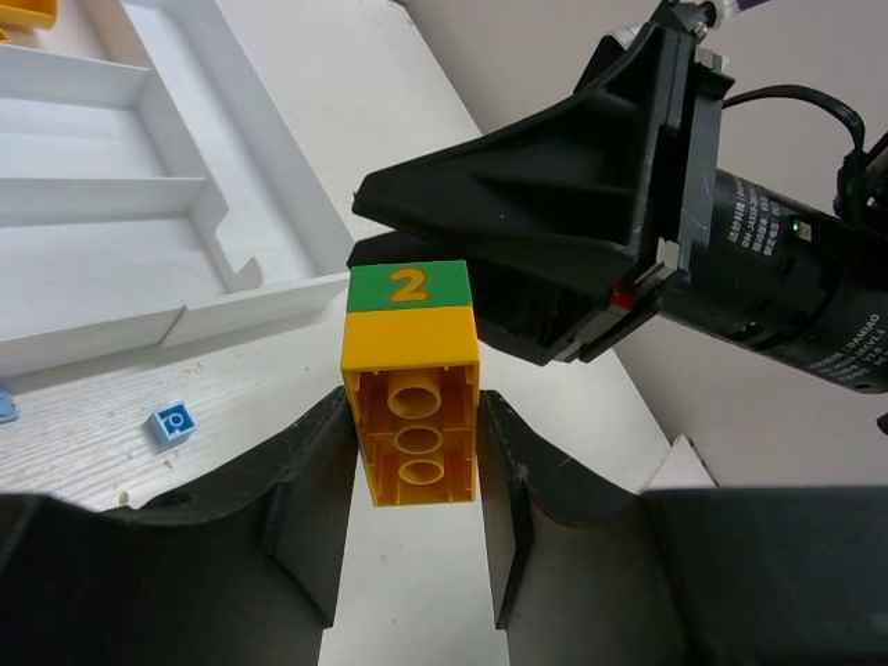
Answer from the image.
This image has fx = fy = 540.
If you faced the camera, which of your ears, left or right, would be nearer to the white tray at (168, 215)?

right

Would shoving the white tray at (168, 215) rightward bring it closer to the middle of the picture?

yes

